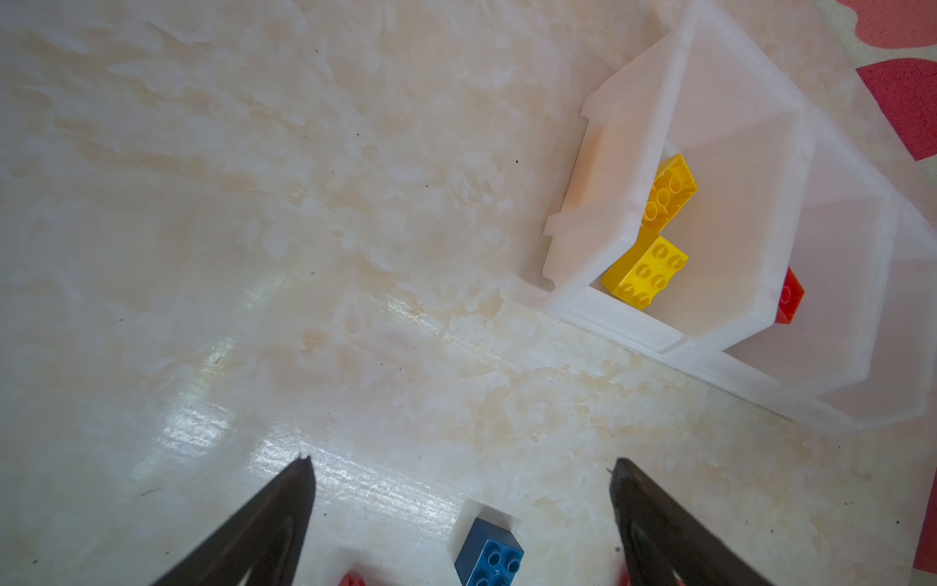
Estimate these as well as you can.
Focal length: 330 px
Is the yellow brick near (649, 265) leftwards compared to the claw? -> no
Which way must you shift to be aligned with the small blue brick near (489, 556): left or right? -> right
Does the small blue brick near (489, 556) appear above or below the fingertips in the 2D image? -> below
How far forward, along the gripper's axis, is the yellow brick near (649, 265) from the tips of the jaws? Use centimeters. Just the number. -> 14.9
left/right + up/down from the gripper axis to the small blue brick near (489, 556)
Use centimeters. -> 1.9 right, 14.5 down
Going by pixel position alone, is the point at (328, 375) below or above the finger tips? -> above
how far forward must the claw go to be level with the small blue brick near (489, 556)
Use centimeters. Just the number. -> 5.1
